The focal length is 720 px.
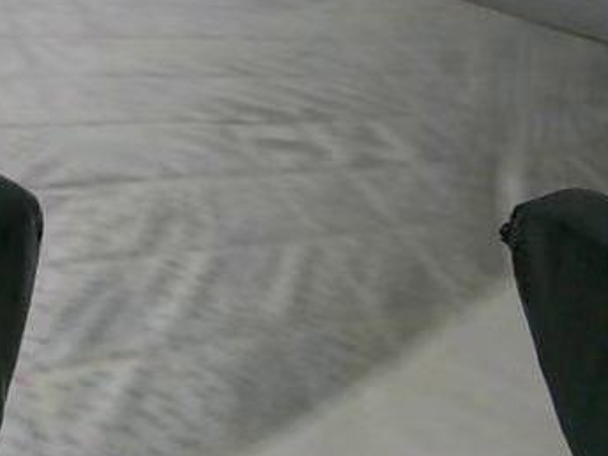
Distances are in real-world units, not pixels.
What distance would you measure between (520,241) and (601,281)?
0.023 m

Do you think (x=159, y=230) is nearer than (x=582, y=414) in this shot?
No

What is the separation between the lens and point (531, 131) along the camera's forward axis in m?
0.946

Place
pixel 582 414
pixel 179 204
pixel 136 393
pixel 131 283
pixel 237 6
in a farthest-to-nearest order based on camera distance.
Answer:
pixel 237 6, pixel 179 204, pixel 131 283, pixel 136 393, pixel 582 414

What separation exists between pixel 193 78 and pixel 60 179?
9.88 inches

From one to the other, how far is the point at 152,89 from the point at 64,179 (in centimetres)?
19.6

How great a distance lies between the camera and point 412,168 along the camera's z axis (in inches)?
31.98

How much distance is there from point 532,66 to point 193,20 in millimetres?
509

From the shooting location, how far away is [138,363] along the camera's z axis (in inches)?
20.32

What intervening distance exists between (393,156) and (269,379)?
36.1cm

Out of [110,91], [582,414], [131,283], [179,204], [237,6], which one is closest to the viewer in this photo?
[582,414]

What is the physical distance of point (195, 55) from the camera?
87.2 cm

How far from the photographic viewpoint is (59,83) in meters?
0.750

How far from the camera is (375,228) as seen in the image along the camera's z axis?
28.14 inches

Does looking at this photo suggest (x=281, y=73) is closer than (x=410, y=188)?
No

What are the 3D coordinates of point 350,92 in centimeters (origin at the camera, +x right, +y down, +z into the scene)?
(5.7, -16.9, 90.4)

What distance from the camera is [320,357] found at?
57.2 centimetres

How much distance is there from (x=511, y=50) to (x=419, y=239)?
53.6 cm

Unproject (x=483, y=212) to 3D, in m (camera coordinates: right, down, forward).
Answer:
(0.185, -0.017, 0.784)

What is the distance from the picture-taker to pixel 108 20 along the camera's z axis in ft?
2.892

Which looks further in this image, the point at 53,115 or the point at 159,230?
the point at 53,115

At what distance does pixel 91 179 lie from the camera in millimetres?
649

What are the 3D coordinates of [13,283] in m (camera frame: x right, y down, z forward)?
(-0.035, 0.007, 0.084)
